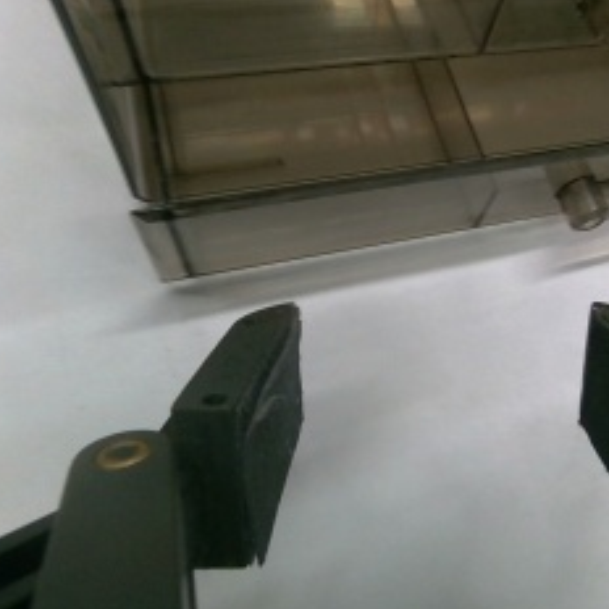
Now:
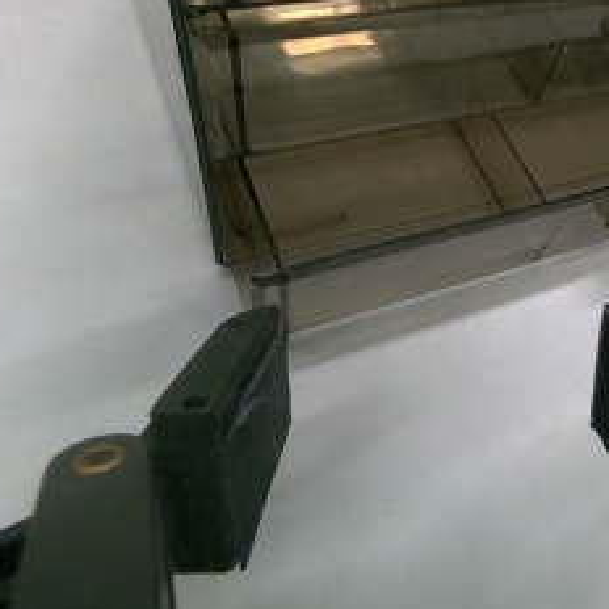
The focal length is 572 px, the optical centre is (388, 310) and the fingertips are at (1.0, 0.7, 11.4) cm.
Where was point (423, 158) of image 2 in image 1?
[358, 103]
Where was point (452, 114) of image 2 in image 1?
[389, 55]
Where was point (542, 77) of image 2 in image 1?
[486, 21]
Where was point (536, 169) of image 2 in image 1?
[482, 124]
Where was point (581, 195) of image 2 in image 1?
[523, 157]
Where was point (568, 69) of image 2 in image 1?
[516, 14]
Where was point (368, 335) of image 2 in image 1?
[284, 287]
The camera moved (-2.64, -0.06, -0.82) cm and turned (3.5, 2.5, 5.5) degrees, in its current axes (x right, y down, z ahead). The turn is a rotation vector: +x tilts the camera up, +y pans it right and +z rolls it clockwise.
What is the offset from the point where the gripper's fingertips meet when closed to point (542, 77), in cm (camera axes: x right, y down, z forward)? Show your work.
In image 1: (486, 21)
Lens distortion: small
With the camera's turn undone = (486, 21) rotated by (-3.5, -2.5, -5.5) degrees = (433, 58)
Parallax in x = 433 − 542 = -109 px
Pixels from centre = 433 − 388 = 45 px
Depth = (focal length × move right − pixels from centre × move ahead) / parallax = (572 × (-2.64) − 45 × (-0.82)) / (-109) = (-1510.08 − (-36.9)) / (-109) = -1473.18 / (-109) = 13.5 cm
Right of the camera = (x − centre x) × depth / focal length = (542 − 388) × 13.5 / 572 = 3.6 cm
Down from the camera = (y − centre y) × depth / focal length = (77 − 310) × 13.5 / 572 = -5.5 cm
Offset = (right, down, depth) − fingertips = (3.6, -5.5, 13.5) − (1.0, 0.7, 11.4) = (2.6, -6.2, 2.1) cm
Between the fingers? no
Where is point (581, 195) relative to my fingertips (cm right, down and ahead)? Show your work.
In image 1: (523, 157)
Lens distortion: small
With the camera's turn undone = (523, 157) rotated by (-3.5, -2.5, -5.5) degrees = (482, 184)
Parallax in x = 482 − 581 = -99 px
Pixels from centre = 482 − 388 = 94 px
Depth = (focal length × move right − pixels from centre × move ahead) / parallax = (572 × (-2.64) − 94 × (-0.82)) / (-99) = (-1510.08 − (-77.08)) / (-99) = -1433 / (-99) = 14.5 cm
Right of the camera = (x − centre x) × depth / focal length = (581 − 388) × 14.5 / 572 = 4.9 cm
Down from the camera = (y − centre y) × depth / focal length = (195 − 310) × 14.5 / 572 = -2.9 cm
Offset = (right, down, depth) − fingertips = (4.9, -2.9, 14.5) − (1.0, 0.7, 11.4) = (3.9, -3.6, 3.1) cm
Between the fingers? no
